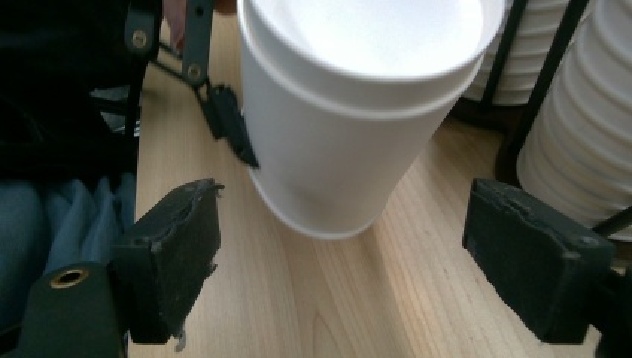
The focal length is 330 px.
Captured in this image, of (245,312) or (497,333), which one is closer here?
(497,333)

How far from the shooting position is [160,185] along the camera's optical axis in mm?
277

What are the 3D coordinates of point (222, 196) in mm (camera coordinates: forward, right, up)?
(256, -73, -14)

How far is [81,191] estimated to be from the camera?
0.28 meters

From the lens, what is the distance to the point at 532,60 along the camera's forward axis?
187mm

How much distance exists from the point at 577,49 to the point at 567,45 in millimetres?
16

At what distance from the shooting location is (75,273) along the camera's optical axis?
6.3 cm

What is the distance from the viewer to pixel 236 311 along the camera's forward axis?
0.21m

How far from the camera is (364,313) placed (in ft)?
0.62

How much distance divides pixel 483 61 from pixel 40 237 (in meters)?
0.33

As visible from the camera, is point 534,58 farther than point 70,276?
Yes

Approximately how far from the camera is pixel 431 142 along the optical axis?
237mm

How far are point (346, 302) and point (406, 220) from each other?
0.07 m

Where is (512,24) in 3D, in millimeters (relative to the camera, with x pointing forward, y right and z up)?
(171, 104, 82)

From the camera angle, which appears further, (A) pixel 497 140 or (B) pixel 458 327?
(A) pixel 497 140

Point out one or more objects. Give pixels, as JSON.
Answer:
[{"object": "cup", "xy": [351, 121]}]

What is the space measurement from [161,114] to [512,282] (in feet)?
1.09

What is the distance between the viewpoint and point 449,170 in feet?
0.73
